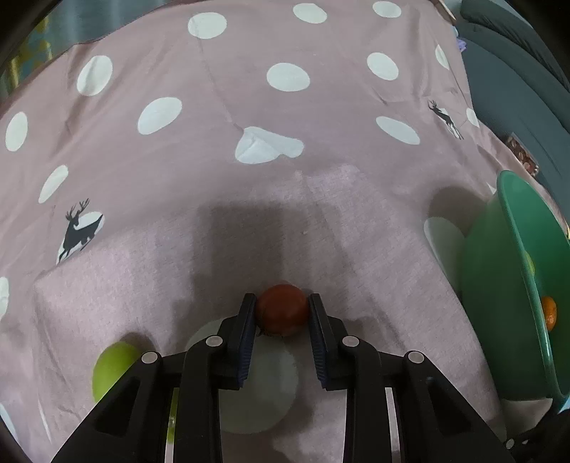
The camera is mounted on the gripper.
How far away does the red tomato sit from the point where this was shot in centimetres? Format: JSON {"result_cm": 10.3}
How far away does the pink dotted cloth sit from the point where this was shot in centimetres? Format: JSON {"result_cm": 23.8}
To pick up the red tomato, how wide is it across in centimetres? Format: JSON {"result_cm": 2.7}
